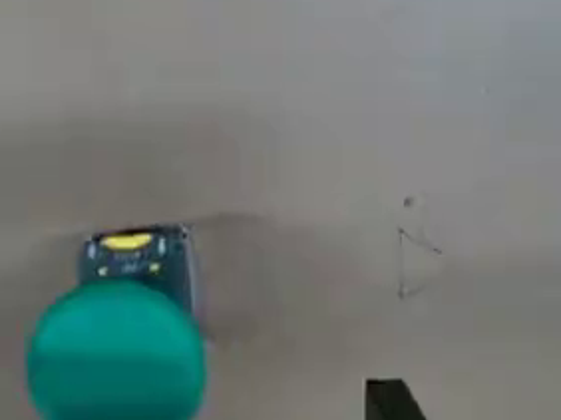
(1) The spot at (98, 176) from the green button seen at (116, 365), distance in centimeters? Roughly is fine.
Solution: 8 cm
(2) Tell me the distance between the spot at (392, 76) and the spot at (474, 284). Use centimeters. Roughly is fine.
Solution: 7 cm
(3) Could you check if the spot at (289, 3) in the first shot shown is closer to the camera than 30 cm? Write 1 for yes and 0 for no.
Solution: 1
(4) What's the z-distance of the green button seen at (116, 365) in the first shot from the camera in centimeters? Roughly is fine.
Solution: 17 cm
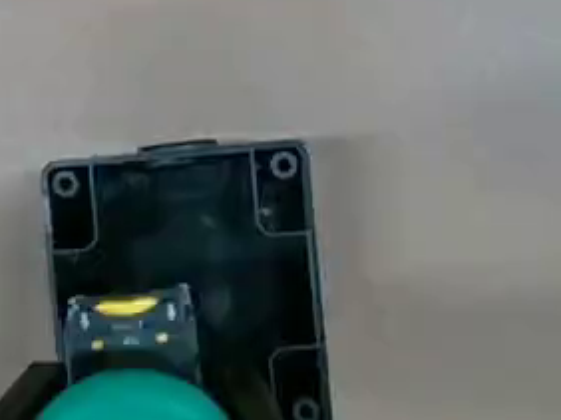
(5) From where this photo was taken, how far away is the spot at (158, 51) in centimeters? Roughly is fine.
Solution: 23 cm
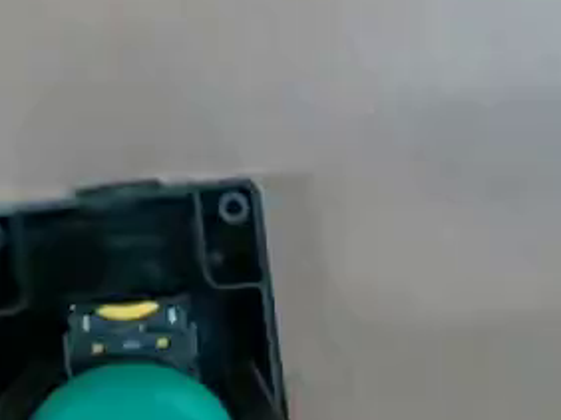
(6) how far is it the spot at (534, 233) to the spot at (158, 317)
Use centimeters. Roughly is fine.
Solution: 11 cm
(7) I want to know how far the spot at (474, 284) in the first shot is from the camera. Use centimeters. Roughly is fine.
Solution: 24 cm
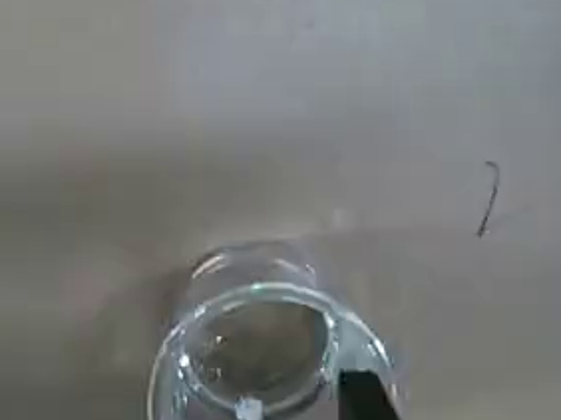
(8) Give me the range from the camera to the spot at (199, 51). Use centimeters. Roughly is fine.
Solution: 21 cm
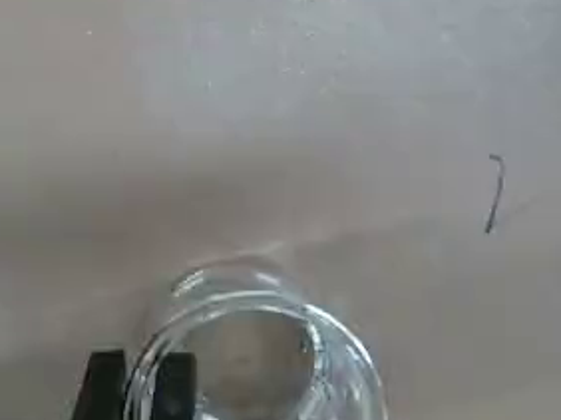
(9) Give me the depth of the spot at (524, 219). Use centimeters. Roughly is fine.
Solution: 21 cm
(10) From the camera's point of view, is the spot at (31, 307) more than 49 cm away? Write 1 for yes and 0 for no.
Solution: 0
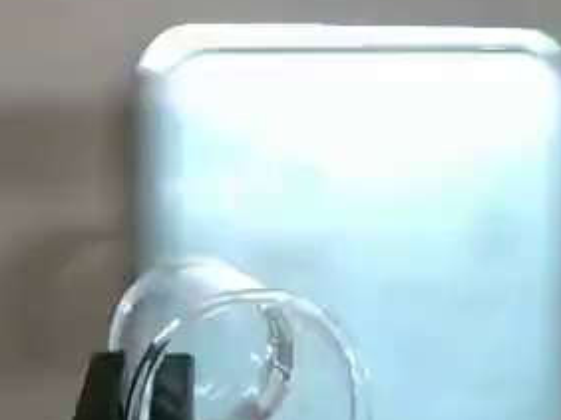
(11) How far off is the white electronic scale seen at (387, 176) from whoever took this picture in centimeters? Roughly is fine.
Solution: 26 cm
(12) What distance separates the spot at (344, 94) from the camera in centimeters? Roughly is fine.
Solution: 26 cm
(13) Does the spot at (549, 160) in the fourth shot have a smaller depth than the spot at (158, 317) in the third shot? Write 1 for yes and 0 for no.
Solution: 0
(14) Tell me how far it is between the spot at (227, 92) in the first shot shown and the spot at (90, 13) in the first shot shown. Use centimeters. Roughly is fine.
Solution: 5 cm
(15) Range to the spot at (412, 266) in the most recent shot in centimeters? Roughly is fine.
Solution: 27 cm
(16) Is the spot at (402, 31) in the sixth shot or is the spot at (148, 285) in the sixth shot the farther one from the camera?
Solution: the spot at (402, 31) in the sixth shot
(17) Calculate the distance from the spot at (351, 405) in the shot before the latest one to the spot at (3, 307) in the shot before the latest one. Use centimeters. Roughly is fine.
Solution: 10 cm
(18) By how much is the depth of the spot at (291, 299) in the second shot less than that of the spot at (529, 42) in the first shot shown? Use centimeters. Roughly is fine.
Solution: 3 cm
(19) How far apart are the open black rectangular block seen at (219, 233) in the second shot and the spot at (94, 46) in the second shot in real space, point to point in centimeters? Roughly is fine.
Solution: 7 cm
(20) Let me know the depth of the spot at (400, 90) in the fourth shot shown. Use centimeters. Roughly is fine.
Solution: 21 cm
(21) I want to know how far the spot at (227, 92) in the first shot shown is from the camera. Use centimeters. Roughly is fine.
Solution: 23 cm
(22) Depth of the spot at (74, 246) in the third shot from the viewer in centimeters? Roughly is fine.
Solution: 18 cm
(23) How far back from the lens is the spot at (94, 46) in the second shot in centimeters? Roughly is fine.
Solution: 22 cm
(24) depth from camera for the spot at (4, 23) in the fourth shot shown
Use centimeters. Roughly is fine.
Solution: 20 cm
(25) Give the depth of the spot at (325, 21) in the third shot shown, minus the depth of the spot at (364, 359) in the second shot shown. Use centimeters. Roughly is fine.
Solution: -3 cm
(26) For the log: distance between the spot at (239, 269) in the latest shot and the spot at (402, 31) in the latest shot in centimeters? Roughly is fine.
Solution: 10 cm
